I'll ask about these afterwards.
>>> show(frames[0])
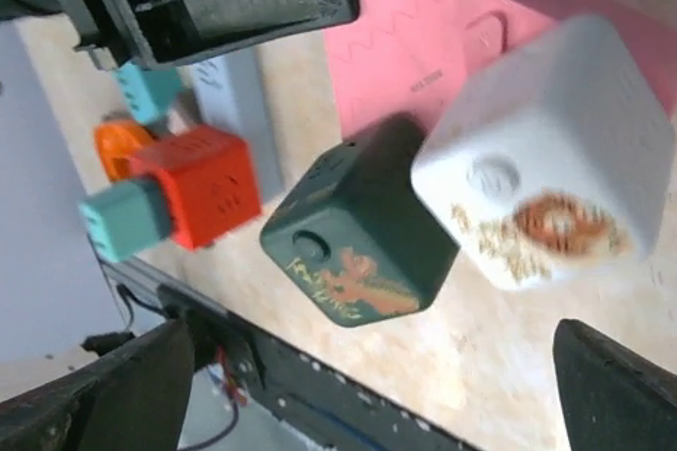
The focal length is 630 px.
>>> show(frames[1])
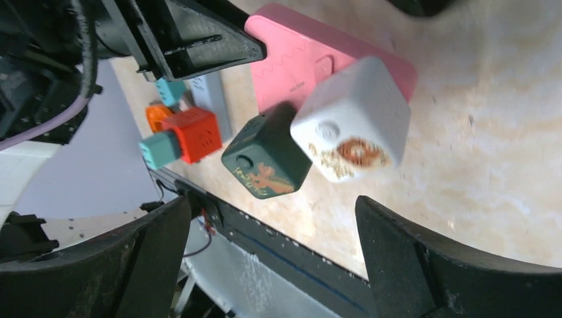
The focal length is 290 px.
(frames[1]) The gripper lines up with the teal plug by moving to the left.
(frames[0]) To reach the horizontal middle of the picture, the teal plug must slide right.
